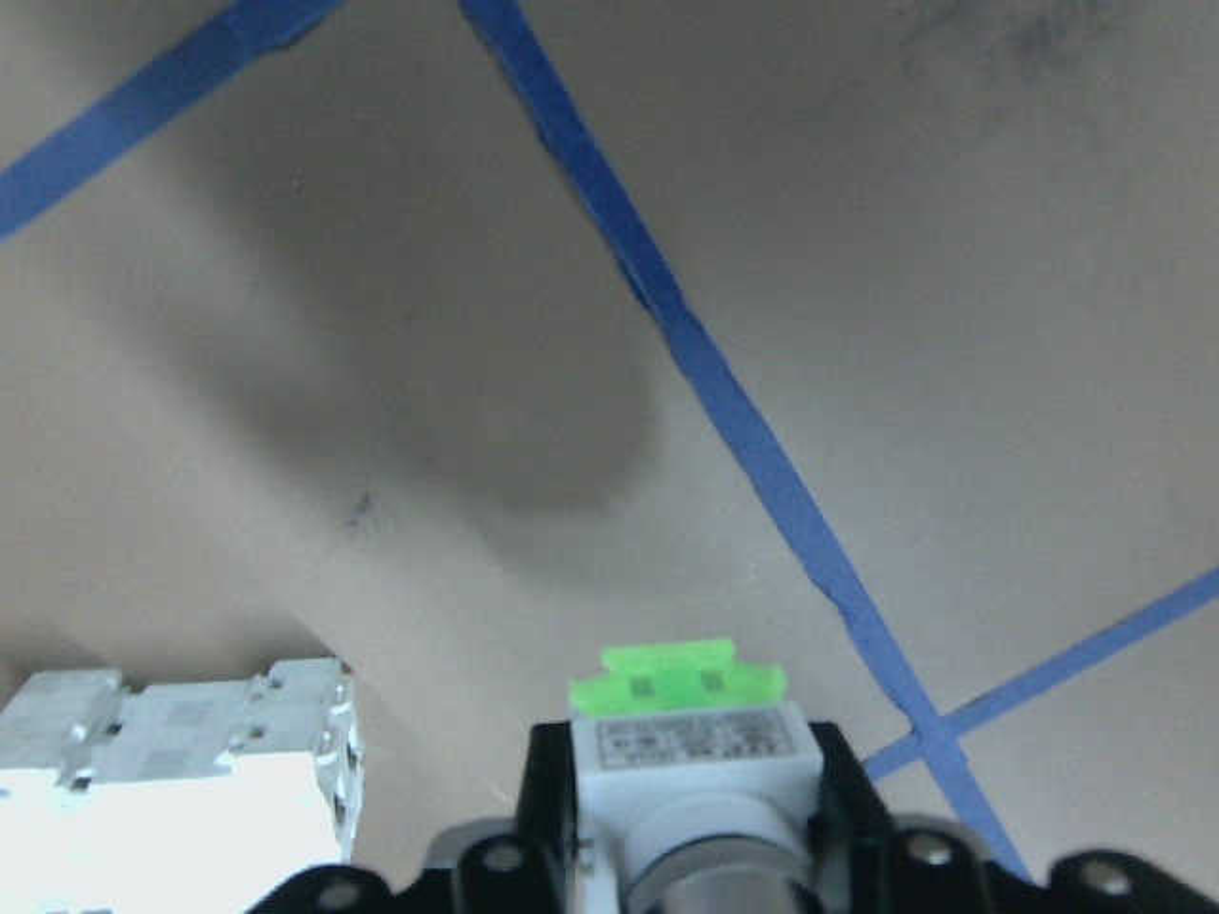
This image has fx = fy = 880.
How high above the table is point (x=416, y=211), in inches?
0.0

